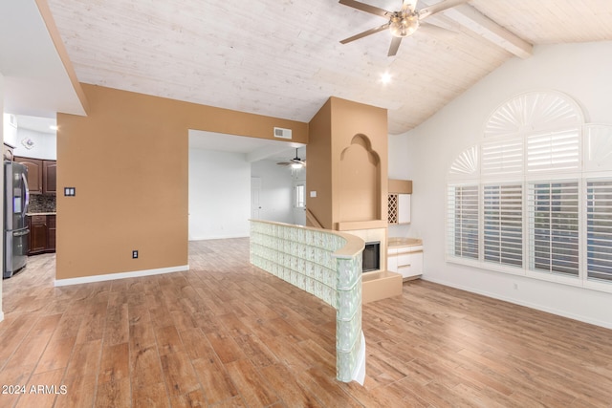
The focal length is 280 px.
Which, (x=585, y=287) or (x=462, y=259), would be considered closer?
(x=585, y=287)

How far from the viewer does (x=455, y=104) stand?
524 cm

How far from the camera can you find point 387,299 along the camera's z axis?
14.2ft

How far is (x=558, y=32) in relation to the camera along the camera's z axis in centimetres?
360

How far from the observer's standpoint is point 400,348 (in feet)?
8.93

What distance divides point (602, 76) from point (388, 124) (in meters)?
3.14

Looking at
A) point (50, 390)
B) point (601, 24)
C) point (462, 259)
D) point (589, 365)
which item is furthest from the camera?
point (462, 259)

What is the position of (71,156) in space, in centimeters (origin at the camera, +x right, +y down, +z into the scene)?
(-352, -72, 416)

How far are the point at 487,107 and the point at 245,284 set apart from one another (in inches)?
197

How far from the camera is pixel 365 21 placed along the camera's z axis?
3.56 meters

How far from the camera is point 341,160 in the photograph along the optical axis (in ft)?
17.0

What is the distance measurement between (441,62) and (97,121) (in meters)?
5.46

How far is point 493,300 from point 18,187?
8185mm

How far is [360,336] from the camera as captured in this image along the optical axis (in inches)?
96.4

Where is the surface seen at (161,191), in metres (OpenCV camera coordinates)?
(-2.49, -0.21, 4.76)

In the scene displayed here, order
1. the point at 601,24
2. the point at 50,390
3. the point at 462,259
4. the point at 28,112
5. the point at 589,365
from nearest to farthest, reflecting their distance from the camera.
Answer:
the point at 50,390, the point at 589,365, the point at 601,24, the point at 28,112, the point at 462,259

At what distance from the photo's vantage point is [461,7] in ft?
10.8

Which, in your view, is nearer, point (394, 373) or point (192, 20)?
point (394, 373)

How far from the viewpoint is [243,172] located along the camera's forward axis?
10336mm

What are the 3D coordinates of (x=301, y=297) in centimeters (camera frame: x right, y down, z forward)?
(-6, 128, 379)

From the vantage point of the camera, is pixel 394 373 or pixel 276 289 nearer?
pixel 394 373

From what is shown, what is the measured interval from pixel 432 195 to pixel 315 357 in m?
4.42

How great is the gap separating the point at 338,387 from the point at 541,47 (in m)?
5.28
